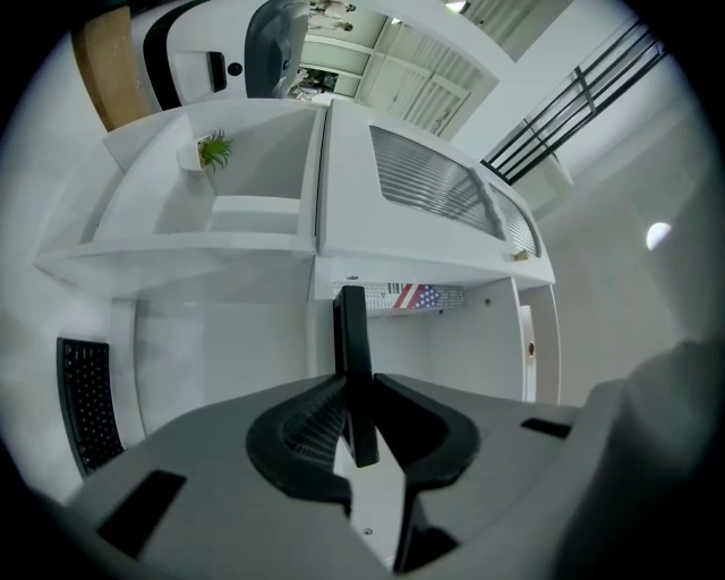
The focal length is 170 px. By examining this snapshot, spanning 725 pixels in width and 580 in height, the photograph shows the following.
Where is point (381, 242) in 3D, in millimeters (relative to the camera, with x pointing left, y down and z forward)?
(-17, -40, 145)

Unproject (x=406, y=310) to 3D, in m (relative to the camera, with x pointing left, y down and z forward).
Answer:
(-0.075, 0.037, 0.284)

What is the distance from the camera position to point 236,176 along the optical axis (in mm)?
285

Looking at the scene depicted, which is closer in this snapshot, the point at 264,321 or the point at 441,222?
the point at 441,222

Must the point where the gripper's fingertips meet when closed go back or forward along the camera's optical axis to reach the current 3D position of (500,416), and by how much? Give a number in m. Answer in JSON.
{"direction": "back", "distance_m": 0.069}

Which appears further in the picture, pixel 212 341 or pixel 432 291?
pixel 212 341

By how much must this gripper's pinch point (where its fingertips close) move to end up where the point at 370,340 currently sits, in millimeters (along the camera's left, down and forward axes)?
(-13, 65, 276)

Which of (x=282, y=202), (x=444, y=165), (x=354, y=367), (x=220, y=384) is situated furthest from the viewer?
(x=282, y=202)

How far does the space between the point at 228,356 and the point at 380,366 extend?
0.350 meters

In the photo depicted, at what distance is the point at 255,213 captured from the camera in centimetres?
39.8

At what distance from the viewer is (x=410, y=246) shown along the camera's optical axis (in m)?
0.156

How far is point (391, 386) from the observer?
0.082 metres

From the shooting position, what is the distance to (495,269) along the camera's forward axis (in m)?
0.209

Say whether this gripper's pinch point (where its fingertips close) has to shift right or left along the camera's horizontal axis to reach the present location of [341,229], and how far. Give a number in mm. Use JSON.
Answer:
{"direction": "left", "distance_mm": 25}

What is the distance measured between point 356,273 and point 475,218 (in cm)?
22.0

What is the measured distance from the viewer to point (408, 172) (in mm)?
206

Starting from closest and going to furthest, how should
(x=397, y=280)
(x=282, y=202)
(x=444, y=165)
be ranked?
(x=397, y=280) < (x=444, y=165) < (x=282, y=202)

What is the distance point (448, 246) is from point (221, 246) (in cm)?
21.5

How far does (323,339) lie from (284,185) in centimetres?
38.3

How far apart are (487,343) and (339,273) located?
309 millimetres

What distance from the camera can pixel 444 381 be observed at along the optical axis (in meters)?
0.372

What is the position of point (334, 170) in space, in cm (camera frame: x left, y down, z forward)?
(2.7, -11.8, 14.9)

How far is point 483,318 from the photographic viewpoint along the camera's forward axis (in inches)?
11.60

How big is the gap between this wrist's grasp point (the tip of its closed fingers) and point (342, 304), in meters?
0.049

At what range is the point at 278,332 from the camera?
365 millimetres

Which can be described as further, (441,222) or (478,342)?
(478,342)

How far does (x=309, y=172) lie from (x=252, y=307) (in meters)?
0.331
